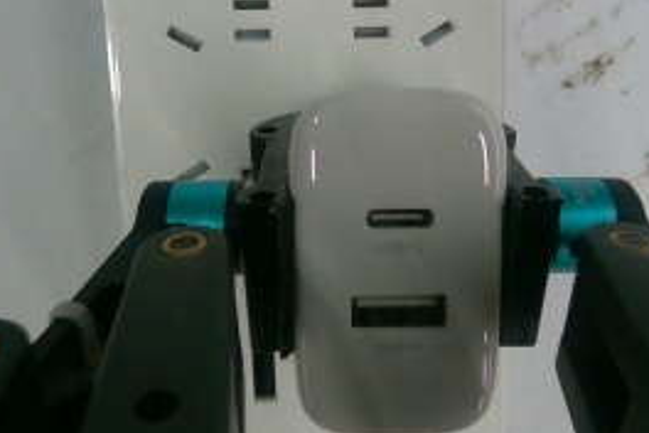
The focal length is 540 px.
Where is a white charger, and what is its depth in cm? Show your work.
Pixel: (397, 166)
Edge pixels: (298, 263), (500, 263)
Size in the image = 500 − 298 = 202 px
Real size ≈ 3.2 cm
Depth = focal length × real size ÷ size in the image = 540 × 3.2 ÷ 202 = 8.6 cm
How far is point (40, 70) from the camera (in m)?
0.139
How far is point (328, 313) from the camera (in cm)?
8.6
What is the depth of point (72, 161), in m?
0.143
